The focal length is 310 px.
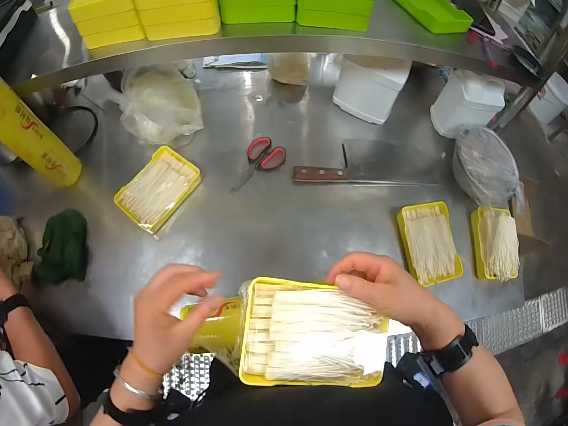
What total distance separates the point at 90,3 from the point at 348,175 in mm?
584

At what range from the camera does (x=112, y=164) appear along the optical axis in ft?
2.182

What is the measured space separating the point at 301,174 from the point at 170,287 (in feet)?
1.377

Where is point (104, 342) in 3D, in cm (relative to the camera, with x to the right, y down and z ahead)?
(-34.7, 25.8, 49.8)

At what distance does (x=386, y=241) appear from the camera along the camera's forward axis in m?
0.618

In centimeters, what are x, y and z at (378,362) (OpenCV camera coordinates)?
(11.5, 17.2, 32.3)

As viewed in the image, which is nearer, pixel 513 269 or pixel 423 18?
pixel 423 18

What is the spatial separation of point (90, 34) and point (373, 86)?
0.545 metres

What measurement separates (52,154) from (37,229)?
20.8 centimetres

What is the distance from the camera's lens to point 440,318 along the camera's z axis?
30.5 centimetres

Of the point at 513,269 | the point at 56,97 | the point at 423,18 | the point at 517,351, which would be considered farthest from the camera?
the point at 517,351

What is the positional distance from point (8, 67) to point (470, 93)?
0.986 meters

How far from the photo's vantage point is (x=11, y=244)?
1.651 feet

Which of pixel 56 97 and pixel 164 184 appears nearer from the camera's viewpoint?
pixel 164 184

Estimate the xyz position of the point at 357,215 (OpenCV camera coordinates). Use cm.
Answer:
(15.2, 0.6, 63.3)

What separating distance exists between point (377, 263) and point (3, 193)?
2.907 ft

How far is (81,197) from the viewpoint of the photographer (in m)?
0.648

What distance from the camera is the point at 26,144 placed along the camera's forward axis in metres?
0.439

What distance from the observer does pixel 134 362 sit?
0.895ft

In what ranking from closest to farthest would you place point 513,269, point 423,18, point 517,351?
point 423,18 < point 513,269 < point 517,351

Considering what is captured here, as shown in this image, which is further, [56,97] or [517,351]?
[517,351]

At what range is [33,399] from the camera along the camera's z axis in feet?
0.834

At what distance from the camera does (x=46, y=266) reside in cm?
51.9
